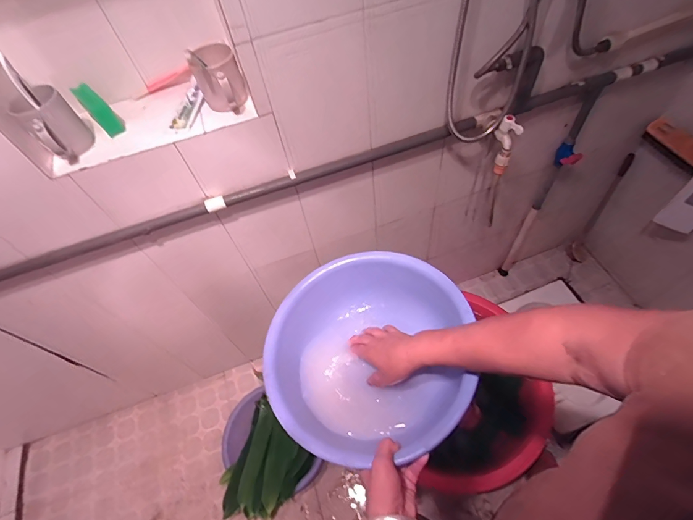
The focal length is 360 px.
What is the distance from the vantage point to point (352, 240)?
112.4 cm

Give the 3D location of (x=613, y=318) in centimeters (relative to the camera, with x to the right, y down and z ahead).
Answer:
(25.0, 5.5, 33.7)

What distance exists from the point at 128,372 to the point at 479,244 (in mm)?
1388

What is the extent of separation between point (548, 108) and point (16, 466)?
87.55 inches

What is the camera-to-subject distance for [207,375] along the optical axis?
4.911 feet

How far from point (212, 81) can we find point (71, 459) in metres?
1.569

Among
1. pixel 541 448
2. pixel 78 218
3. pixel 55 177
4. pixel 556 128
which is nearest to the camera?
pixel 55 177

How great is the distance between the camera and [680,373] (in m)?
0.245

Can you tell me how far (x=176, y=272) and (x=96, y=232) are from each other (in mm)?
231

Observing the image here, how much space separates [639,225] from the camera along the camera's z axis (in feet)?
4.564

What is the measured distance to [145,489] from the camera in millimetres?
1325

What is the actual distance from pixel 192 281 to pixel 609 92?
136.0cm

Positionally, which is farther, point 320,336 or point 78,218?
point 78,218

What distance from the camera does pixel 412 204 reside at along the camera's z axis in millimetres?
1088

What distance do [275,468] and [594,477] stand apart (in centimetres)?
109.7

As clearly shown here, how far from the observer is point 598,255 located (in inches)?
60.64

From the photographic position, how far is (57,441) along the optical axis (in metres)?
1.445

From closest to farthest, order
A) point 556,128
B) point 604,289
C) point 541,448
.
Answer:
point 556,128, point 541,448, point 604,289

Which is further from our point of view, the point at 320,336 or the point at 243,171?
the point at 243,171

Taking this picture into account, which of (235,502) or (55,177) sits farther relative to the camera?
(235,502)

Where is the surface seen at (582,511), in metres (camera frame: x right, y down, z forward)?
(0.169, 0.180, 0.258)

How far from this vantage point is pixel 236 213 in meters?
0.885

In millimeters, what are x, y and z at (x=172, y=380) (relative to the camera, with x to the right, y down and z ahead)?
(-716, 493, 1480)
